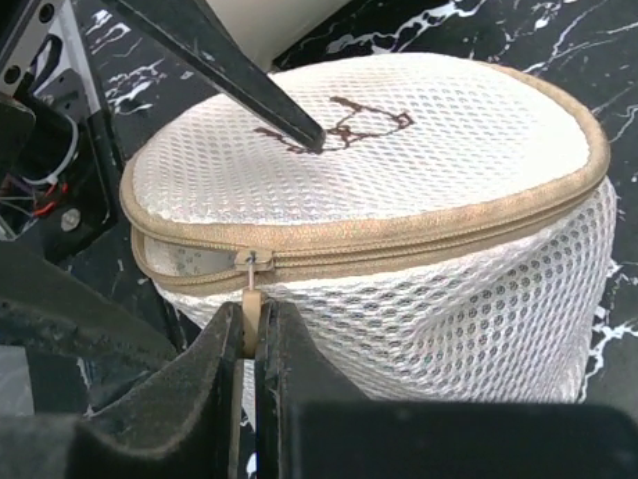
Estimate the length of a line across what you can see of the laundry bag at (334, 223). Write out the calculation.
Physical size ≈ 13.8 cm
Endpoints: (130, 218), (612, 231)
Size in the image = √((612 − 130)² + (231 − 218)²) = 482 px
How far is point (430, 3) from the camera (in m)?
0.388
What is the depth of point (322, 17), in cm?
36.7
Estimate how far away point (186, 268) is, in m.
0.159
